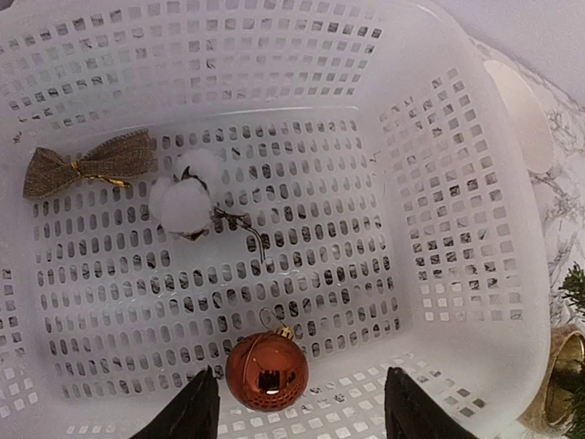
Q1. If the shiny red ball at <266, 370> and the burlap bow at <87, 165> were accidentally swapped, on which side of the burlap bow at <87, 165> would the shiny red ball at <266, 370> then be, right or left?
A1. Left

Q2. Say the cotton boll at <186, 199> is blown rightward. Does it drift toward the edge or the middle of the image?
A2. The middle

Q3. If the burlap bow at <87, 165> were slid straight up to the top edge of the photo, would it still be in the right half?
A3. No

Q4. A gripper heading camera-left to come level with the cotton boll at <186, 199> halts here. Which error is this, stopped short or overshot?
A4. Stopped short

